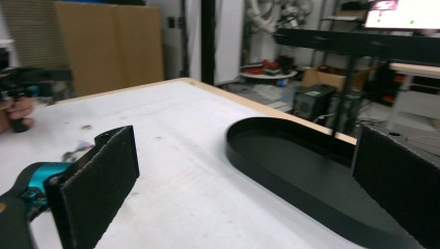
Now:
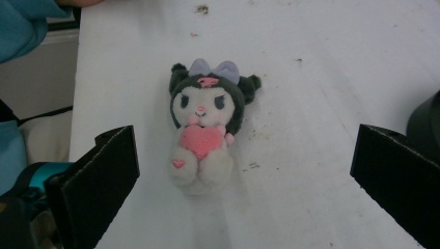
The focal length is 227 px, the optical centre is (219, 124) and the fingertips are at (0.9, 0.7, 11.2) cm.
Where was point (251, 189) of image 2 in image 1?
[134, 206]
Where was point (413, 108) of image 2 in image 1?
[224, 142]
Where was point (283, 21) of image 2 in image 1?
[146, 122]
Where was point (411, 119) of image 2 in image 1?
[225, 146]
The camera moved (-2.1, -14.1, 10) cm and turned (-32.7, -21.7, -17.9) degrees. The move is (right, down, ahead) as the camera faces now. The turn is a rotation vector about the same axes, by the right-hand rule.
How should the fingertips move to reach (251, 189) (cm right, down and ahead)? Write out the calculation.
Same point in image 1: (134, 206)
Lens distortion: small
With the camera's turn undone = (134, 206) rotated by (32.7, 21.7, 17.9) degrees = (226, 57)
Parallax in y = 57 - 189 = -132 px
Pixels from centre = 57 - 124 = -67 px
Depth = (focal length * move down - pixels from centre * move ahead) / parallax = (227 * (-14.1) - (-67) * 10) / (-132) = (-3200.7 - (-670)) / (-132) = -2530.7 / (-132) = 19.2 cm
Right of the camera = (x - centre x) * depth / focal length = (251 - 219) * 19.2 / 227 = 2.7 cm
Down from the camera = (y - centre y) * depth / focal length = (189 - 124) * 19.2 / 227 = 5.5 cm
From the fingertips = (right, down, depth) - fingertips = (2.7, 5.5, 19.2) - (0.9, 0.7, 11.2) = (1.8, 4.8, 8.0) cm
Would closing now pinch that exact spot? no
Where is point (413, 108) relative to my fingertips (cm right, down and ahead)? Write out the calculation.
Same point in image 1: (224, 142)
Lens distortion: small
With the camera's turn undone = (224, 142) rotated by (32.7, 21.7, 17.9) degrees = (340, 16)
Parallax in y = 16 - 108 = -92 px
Pixels from centre = 16 - 124 = -108 px
Depth = (focal length * move down - pixels from centre * move ahead) / parallax = (227 * (-14.1) - (-108) * 10) / (-92) = (-3200.7 - (-1080)) / (-92) = -2120.7 / (-92) = 23.1 cm
Right of the camera ≈ 20.0 cm
Down from the camera ≈ -1.6 cm
From the fingertips = (right, down, depth) - fingertips = (20.0, -1.6, 23.1) - (0.9, 0.7, 11.2) = (19.1, -2.3, 11.9) cm
Would closing now pinch that exact spot? no
